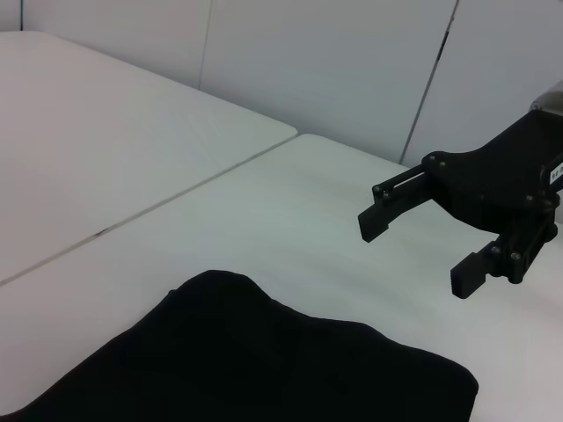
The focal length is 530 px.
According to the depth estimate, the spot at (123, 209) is 52.8 centimetres from the camera.
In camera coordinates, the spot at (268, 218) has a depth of 58.1 centimetres.
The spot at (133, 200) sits 54.6 centimetres from the camera.
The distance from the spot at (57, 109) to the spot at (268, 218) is 34.0 centimetres.
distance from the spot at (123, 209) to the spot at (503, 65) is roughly 54.6 centimetres
